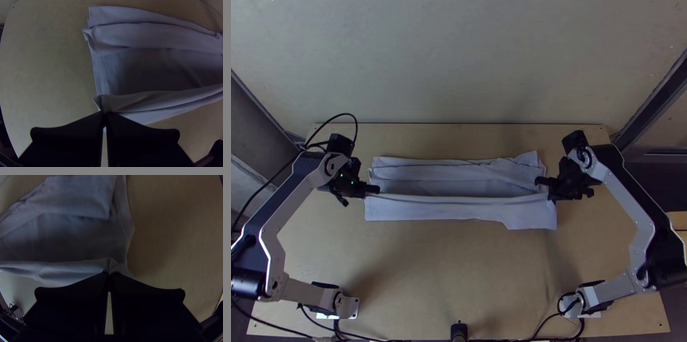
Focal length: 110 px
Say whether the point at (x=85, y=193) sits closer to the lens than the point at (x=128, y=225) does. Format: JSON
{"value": true}
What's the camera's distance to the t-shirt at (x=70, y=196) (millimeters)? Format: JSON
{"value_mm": 153}
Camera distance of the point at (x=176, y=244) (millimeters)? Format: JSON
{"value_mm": 184}
